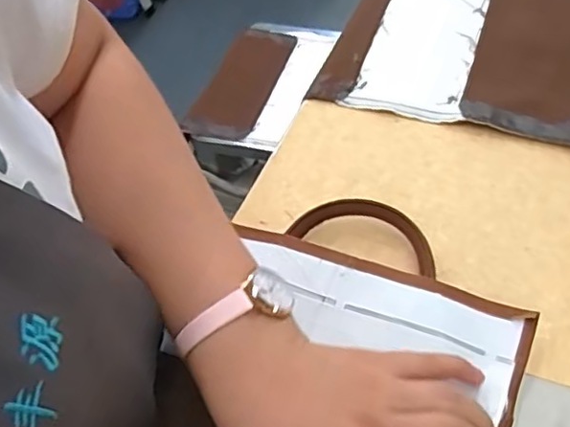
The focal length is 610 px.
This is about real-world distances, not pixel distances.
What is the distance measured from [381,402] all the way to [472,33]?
361mm

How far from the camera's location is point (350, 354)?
317mm

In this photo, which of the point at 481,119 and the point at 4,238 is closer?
the point at 4,238

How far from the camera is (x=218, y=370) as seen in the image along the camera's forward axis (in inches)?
11.99

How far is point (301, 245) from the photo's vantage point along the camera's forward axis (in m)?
0.394

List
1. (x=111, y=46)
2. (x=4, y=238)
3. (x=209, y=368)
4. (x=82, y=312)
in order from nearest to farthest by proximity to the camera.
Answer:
(x=4, y=238), (x=82, y=312), (x=209, y=368), (x=111, y=46)

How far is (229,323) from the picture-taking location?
0.305 meters

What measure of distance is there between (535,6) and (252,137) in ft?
1.510

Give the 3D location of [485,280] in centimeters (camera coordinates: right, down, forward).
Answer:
(13.0, 4.3, 37.7)

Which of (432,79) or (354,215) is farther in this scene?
(432,79)

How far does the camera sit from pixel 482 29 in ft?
1.669

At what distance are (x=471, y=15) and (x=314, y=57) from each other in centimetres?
48.1

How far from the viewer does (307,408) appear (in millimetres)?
290

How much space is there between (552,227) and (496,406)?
13.8 cm

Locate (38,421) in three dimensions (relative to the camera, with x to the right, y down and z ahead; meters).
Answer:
(-0.076, 0.066, 0.205)

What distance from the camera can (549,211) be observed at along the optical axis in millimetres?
406

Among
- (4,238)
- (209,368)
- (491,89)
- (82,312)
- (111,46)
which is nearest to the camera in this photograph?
(4,238)

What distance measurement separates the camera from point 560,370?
1.099 feet

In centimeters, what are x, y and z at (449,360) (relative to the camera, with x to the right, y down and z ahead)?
(9.0, 8.1, 32.1)

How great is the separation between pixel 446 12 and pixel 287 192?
239mm

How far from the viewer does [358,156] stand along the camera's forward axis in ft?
1.485

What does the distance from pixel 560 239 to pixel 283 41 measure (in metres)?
0.737

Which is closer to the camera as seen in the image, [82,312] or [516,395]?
[82,312]
